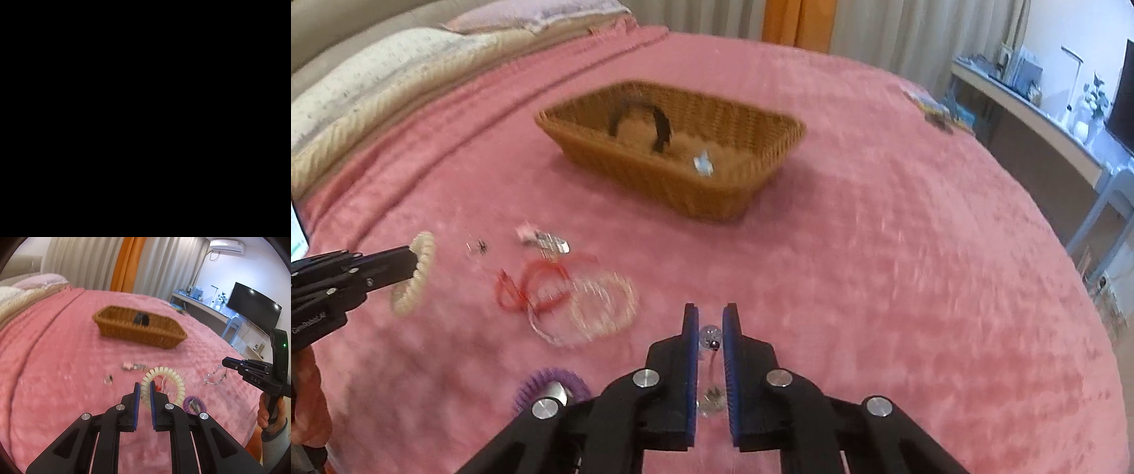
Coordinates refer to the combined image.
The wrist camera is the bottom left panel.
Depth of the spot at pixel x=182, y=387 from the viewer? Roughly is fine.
Depth: 0.12 m.
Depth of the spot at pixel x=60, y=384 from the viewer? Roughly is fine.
Depth: 0.16 m.
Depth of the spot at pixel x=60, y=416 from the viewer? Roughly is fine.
Depth: 0.11 m.
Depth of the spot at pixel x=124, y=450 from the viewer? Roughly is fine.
Depth: 0.11 m.
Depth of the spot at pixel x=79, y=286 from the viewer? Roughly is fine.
Depth: 1.39 m.
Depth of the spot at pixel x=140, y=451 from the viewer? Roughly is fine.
Depth: 0.11 m.
